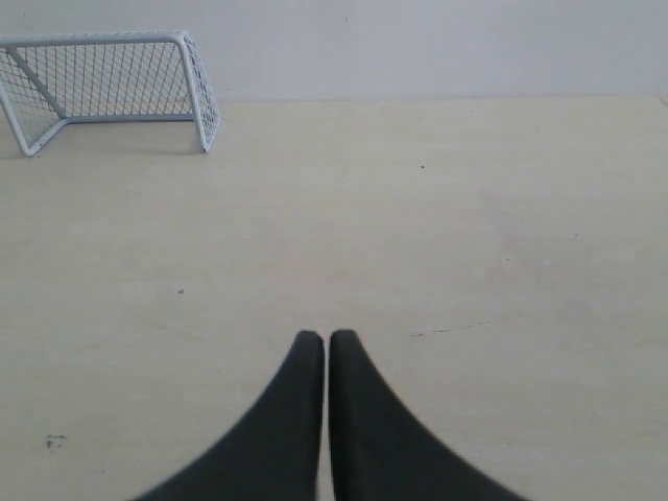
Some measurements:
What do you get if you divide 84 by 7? Dividing 84 by 7 gives 12.
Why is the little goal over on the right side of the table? The little goal is actually on the left side, near the back.
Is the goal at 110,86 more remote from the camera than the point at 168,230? yes
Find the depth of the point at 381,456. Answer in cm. 6.9 cm
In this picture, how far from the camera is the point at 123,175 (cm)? 54.1 cm
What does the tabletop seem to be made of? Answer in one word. Wood
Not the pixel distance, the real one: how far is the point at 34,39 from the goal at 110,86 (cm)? 14.5 cm
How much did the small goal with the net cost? I can't tell from the photo.
